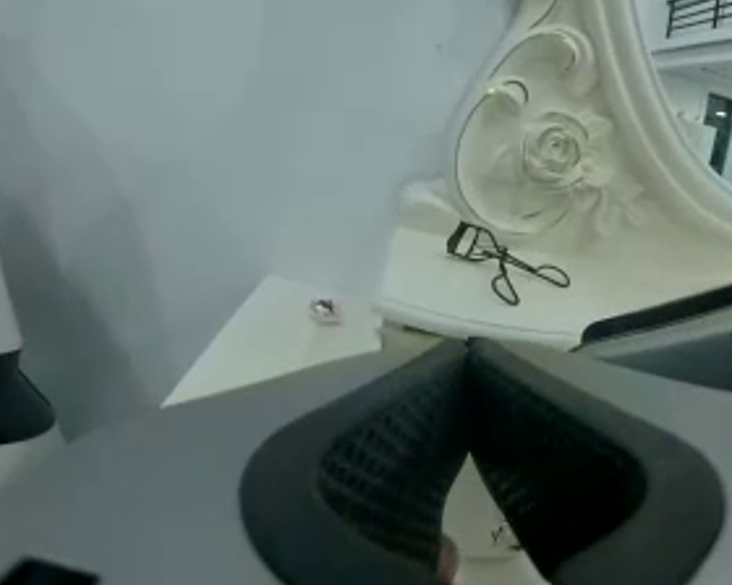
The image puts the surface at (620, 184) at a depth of 0.306m.
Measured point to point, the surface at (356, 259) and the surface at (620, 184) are 0.270m apart.
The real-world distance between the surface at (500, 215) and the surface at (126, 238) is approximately 0.413m.
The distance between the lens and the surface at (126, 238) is 0.451m.
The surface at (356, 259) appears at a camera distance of 0.412m.
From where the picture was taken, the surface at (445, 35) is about 0.293m away.
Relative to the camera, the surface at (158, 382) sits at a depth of 0.547m.
